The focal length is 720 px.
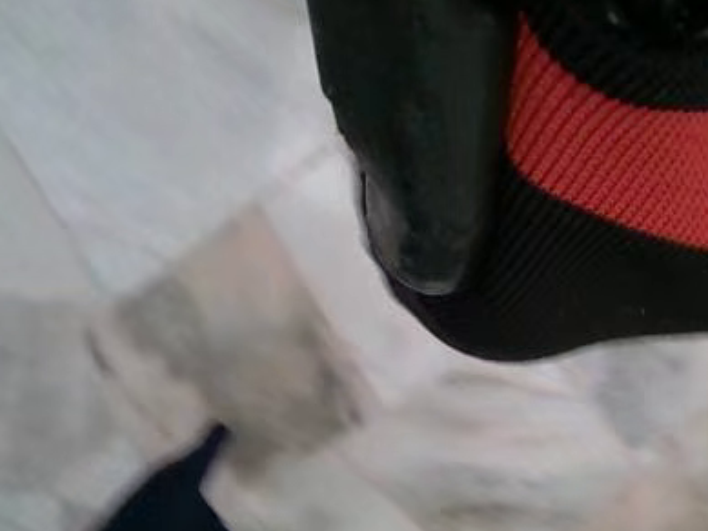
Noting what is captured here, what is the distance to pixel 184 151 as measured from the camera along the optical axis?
2.650 feet

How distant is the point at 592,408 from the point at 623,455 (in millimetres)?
87

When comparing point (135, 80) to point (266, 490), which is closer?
point (135, 80)

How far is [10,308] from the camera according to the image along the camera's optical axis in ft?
3.022

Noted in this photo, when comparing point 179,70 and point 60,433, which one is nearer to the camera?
point 179,70

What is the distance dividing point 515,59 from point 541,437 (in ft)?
2.905

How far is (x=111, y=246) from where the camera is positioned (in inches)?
34.19

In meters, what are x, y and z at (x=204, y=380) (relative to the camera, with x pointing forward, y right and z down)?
(0.925, -0.185, 0.146)

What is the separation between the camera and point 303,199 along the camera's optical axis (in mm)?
811

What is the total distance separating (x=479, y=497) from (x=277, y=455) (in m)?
0.275

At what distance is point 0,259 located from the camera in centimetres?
89.7

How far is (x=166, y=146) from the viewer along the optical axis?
31.80 inches

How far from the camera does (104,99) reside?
79.5 cm

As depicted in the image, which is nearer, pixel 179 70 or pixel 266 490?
pixel 179 70

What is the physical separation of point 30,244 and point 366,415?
1.444ft

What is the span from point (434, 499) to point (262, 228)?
0.428m

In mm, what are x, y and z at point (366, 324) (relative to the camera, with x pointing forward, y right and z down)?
(862, 16, 71)

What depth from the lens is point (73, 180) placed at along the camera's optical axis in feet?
2.765

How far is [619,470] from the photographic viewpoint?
0.893 metres

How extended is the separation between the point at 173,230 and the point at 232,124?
0.145 meters

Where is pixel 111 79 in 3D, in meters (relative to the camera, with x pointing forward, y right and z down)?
(0.785, -0.242, -0.187)
